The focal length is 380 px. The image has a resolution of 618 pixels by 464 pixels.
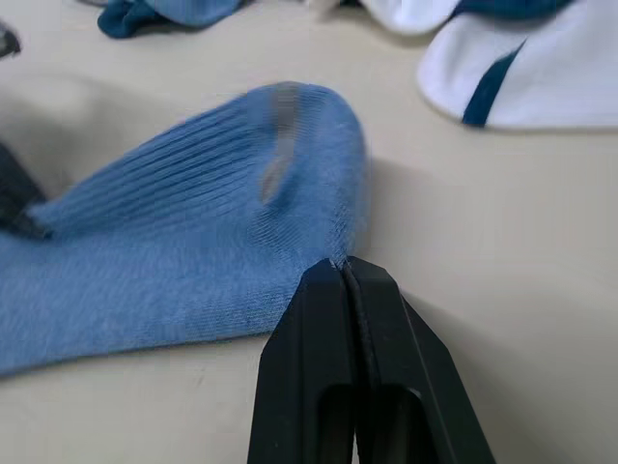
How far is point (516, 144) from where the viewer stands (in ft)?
0.43

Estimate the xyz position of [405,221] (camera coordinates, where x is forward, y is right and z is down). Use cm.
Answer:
(12.4, 3.2, -0.2)

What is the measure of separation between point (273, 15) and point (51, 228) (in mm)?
167

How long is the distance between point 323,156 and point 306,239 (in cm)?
2.6

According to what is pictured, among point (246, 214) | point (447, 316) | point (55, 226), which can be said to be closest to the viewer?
point (447, 316)

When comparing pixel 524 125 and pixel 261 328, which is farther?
pixel 524 125

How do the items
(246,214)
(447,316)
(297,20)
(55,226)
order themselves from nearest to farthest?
(447,316) < (246,214) < (55,226) < (297,20)

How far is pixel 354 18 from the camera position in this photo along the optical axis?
7.77 inches

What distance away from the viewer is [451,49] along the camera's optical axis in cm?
16.0

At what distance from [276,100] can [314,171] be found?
0.03m

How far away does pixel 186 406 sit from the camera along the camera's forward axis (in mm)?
109

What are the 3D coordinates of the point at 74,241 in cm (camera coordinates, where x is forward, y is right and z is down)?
(14.8, -9.1, 0.5)

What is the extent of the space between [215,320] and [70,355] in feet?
0.18

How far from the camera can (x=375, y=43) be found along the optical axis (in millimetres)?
182

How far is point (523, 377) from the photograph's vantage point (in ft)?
0.31

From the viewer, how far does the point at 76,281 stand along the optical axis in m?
0.14

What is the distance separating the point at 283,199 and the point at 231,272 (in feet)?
0.09

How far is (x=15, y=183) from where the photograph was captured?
0.16 metres

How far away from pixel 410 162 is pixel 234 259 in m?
0.07

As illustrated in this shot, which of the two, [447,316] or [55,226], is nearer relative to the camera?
[447,316]

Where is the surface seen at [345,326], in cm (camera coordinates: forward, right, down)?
(6.8, 0.7, 1.7)

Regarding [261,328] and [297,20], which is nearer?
[261,328]

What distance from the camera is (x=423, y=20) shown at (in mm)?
167
